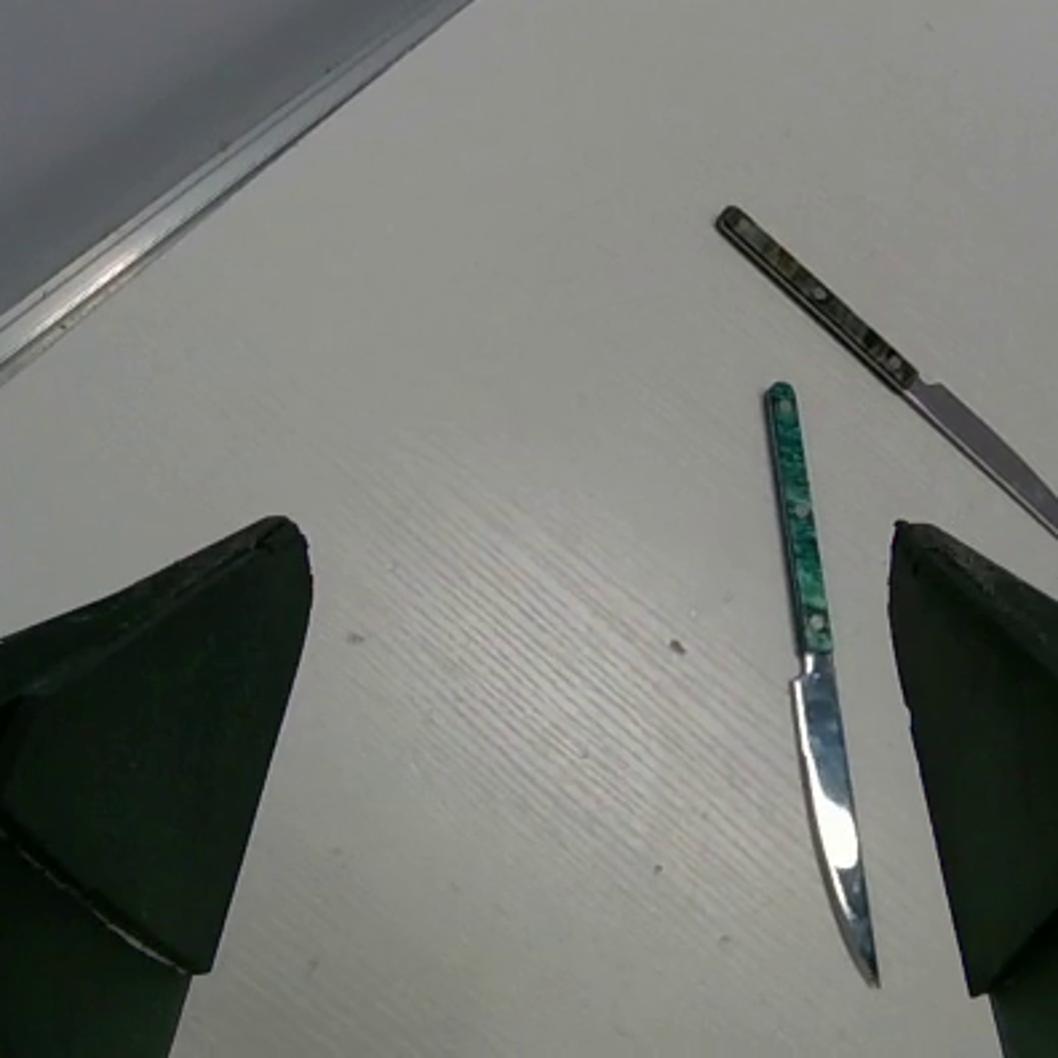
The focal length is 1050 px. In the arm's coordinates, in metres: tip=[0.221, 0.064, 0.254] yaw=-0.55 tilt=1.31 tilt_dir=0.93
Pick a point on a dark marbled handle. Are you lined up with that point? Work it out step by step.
Dark marbled handle: at (738, 228)
Going straight down, the gripper lands at: (400, 742)
Gap right in the image ≈ 0.129 m
Gap up in the image ≈ 0.230 m
Image right, in the arm's axes = (cos(yaw), sin(yaw)) = (cos(-0.55), sin(-0.55)) = (0.853, -0.523)
Image up, in the arm's axes = (-sin(yaw), cos(yaw)) = (0.523, 0.853)
Move = gap right · image right + gap up · image up = 0.129 · (0.853, -0.523) + 0.230 · (0.523, 0.853) = (0.230, 0.129) m
New position = tip + move = (0.221, 0.064) + (0.230, 0.129) = (0.451, 0.193) m
Distance to move = √(0.230² + 0.129²) = 0.264 m
Lined up (within 0.02 m)? 0.264 ≥ 0.02, so no
